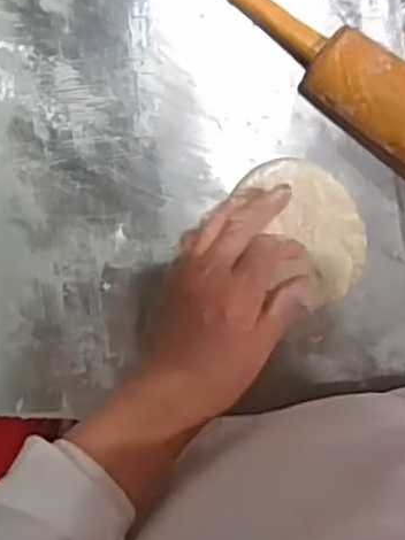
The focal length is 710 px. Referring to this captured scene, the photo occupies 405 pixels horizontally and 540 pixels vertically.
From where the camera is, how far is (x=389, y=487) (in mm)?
341

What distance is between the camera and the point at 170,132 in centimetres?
53.2

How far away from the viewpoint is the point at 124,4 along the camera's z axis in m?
0.510

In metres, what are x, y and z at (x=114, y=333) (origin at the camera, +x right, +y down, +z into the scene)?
(-0.069, 0.047, 0.567)

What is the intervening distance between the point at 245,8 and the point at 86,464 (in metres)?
0.317

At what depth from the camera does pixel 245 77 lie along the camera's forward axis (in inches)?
20.72

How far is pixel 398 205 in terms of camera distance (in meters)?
0.545

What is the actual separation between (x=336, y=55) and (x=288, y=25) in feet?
0.146

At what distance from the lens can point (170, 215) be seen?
0.542 meters

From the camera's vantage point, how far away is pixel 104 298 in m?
0.562

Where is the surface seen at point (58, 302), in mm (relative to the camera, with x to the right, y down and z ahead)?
(-114, 24, 565)

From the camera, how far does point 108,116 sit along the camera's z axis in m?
0.530

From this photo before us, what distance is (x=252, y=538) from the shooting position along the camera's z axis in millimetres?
341

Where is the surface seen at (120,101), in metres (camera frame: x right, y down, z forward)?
(-0.063, -0.128, 0.526)
